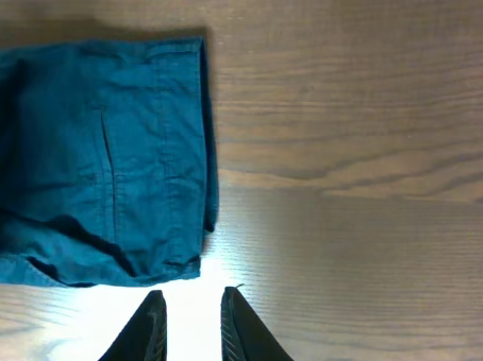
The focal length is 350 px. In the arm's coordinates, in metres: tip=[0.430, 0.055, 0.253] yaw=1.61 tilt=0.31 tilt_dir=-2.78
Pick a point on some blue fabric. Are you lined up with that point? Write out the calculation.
Blue fabric: at (35, 155)
Spot straight below the gripper: (218, 188)
Gap right in the image: about -0.188 m
Gap up in the image: about 0.032 m
Image right, in the arm's axes = (cos(yaw), sin(yaw)) = (cos(1.61), sin(1.61)) = (-0.039, 0.999)
Image up, in the arm's axes = (-sin(yaw), cos(yaw)) = (-0.999, -0.039)
Move = gap right * image right + gap up * image up = -0.188 * (-0.039, 0.999) + 0.032 * (-0.999, -0.039) = (-0.025, -0.189) m
Target = tip + move = (0.430, 0.055) + (-0.025, -0.189) = (0.405, -0.134) m
Distance to move = sqrt((-0.025)^2 + (-0.189)^2) = 0.191 m
Lined up (within 0.02 m)? 0.191 >= 0.02, so no
